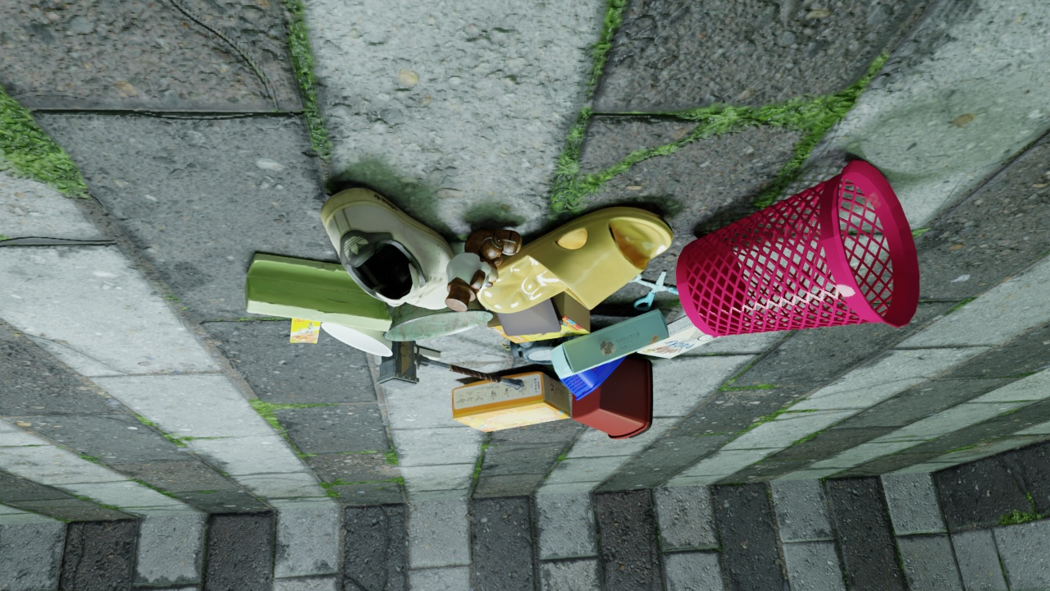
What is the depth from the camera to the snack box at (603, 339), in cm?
116.7
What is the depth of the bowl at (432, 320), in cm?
106.5
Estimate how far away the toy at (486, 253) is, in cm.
88.8
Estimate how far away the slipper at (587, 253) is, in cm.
92.2
